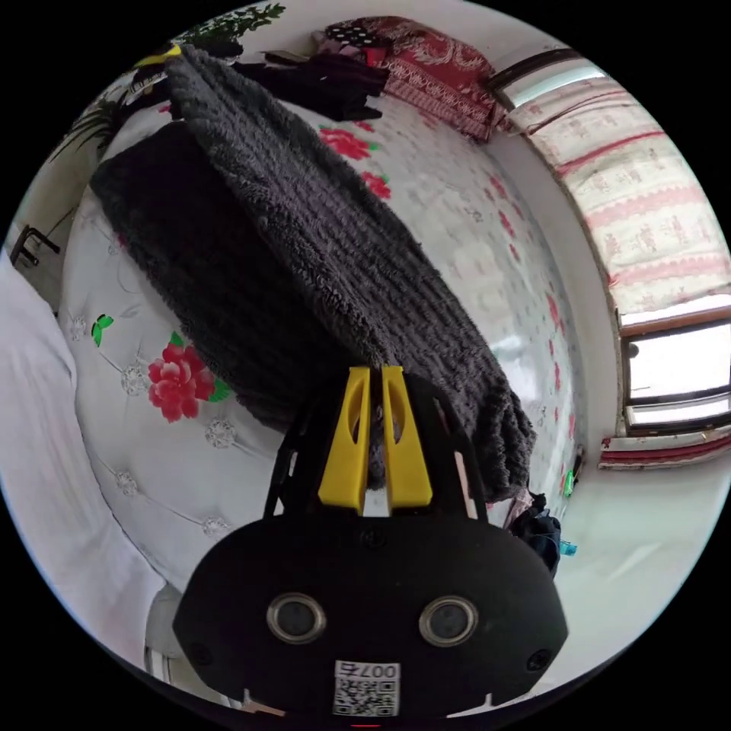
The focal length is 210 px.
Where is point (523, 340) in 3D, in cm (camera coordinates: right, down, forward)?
(64.3, -13.4, 70.7)

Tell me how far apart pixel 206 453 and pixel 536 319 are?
129.0 cm

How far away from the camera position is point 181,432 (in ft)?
0.730

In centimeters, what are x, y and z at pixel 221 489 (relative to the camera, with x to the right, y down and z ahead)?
(-19.7, 16.2, 23.7)

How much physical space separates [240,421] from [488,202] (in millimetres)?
1337

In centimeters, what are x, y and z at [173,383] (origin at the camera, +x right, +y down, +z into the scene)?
(-25.2, 1.2, 22.2)

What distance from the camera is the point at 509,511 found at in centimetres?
60.7

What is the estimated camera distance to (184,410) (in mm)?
228

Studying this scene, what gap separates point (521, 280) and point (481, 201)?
16.70 inches

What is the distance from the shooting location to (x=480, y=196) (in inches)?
28.71

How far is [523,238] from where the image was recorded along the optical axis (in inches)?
37.61

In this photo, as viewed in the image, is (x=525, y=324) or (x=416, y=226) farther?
(x=525, y=324)

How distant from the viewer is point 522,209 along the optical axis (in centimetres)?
115.0

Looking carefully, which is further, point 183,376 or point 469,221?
point 469,221

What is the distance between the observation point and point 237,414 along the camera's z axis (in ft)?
0.859

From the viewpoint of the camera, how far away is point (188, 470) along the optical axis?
220 mm

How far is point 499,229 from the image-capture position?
2.485ft

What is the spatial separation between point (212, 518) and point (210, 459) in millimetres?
91

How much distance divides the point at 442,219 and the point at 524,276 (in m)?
0.635

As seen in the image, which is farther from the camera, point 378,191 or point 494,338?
point 494,338

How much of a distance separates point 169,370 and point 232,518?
22.5cm

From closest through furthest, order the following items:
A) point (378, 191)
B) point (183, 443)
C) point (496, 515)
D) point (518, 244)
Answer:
point (183, 443) < point (378, 191) < point (496, 515) < point (518, 244)

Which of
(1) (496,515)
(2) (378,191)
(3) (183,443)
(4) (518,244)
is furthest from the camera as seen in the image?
(4) (518,244)
